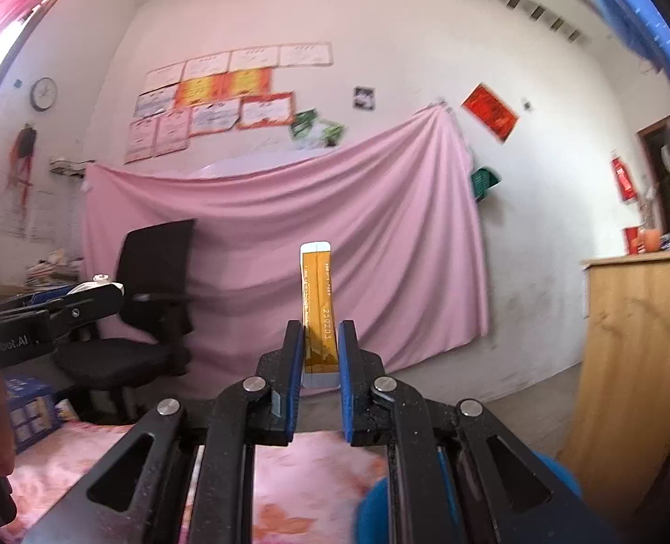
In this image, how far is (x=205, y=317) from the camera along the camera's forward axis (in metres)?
1.035

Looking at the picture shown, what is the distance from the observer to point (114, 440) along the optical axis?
25.7 cm

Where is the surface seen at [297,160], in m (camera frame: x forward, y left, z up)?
(1.131, 0.159, 0.481)

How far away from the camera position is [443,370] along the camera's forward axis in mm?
1173

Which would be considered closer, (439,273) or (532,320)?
(439,273)

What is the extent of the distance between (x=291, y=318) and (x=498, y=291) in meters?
0.984

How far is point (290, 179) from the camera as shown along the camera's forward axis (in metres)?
1.079

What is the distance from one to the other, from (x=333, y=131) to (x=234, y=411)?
4.202 ft

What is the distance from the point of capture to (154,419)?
5.9 cm

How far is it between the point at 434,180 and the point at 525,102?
1070 mm

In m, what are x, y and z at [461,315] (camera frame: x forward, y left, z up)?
(1.102, -0.539, -0.188)

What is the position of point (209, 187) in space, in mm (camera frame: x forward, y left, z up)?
(1041, 519, 351)

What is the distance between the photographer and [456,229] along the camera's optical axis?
43.81 inches

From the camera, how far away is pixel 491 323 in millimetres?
1195

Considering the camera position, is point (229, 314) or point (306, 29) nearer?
point (229, 314)

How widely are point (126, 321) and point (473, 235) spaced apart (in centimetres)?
154.4

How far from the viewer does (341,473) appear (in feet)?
0.924

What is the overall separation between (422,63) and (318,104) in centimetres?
69.5

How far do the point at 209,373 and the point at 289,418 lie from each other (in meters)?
1.137

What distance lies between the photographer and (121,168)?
1066 millimetres

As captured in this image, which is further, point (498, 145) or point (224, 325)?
point (498, 145)
